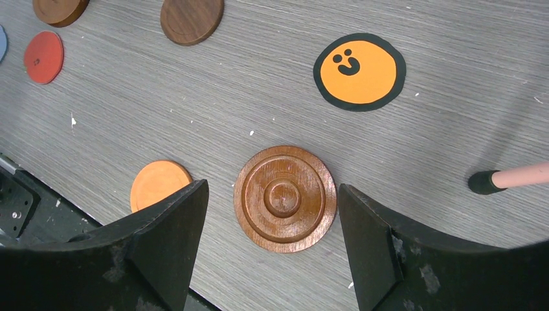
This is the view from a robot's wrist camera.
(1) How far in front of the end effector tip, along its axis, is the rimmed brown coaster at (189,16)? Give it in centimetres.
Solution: About 27.7 centimetres.
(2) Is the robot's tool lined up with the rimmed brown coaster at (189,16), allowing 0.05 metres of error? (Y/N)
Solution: N.
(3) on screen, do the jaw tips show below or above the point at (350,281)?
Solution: Above.
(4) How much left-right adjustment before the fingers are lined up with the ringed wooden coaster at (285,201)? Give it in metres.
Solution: 0.012 metres right.
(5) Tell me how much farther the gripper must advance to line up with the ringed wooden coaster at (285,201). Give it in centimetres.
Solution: About 6.7 centimetres.
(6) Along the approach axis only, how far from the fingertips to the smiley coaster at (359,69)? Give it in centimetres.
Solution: About 16.8 centimetres.
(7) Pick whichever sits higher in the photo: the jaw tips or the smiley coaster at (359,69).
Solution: The smiley coaster at (359,69).
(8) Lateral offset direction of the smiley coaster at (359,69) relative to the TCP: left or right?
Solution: Right.
